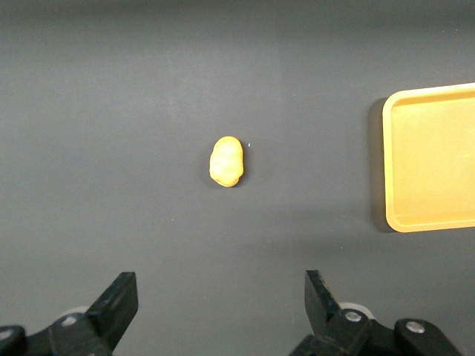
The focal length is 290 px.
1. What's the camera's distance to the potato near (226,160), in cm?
52.7 centimetres
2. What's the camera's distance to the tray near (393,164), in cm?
55.2 centimetres
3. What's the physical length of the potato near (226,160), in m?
0.096 metres
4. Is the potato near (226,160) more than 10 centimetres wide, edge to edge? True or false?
false
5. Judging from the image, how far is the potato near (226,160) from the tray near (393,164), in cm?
32.2 centimetres
